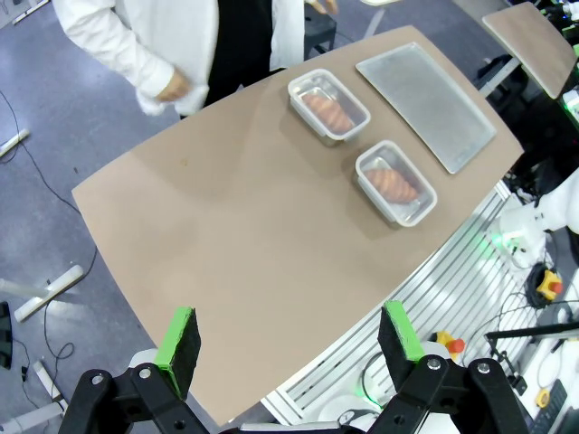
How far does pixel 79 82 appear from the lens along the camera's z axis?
5.478ft

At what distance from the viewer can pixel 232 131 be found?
72.7cm

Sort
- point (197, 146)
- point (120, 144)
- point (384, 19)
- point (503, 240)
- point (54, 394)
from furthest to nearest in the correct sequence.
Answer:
point (384, 19), point (120, 144), point (54, 394), point (503, 240), point (197, 146)

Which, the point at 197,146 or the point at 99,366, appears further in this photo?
the point at 99,366

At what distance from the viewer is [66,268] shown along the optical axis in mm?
1374

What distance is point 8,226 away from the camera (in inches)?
53.21

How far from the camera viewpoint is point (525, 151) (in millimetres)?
1854

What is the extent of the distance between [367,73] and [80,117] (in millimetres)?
1652

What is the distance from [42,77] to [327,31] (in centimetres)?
189.6

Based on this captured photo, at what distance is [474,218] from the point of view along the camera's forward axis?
94.0 centimetres

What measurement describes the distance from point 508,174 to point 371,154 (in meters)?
1.829

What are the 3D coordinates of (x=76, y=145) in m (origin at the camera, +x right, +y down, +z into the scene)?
(-1.207, -0.436, 1.557)

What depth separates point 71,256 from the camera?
1.394 m

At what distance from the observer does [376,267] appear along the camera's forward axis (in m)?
0.690

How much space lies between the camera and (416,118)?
837 mm

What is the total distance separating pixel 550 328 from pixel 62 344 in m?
1.893

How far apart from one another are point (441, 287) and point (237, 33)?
855 millimetres

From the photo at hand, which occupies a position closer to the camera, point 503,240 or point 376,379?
point 376,379

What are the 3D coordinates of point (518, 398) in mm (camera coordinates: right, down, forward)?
(708, 545, 730)

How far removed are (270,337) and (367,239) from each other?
0.967ft

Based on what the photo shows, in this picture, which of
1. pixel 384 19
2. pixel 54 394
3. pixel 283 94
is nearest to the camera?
pixel 283 94

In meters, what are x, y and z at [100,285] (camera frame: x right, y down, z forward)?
(-0.911, 0.306, 1.390)

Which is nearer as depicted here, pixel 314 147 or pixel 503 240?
pixel 314 147
